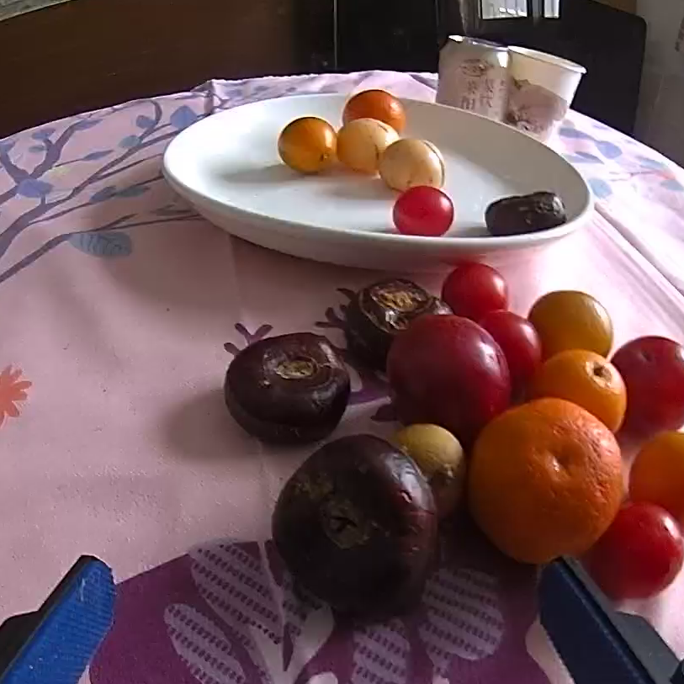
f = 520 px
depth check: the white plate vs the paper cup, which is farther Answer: The paper cup.
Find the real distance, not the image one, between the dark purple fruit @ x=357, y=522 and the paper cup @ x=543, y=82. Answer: 434 mm.
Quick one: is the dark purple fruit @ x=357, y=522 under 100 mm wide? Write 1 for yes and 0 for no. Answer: 1
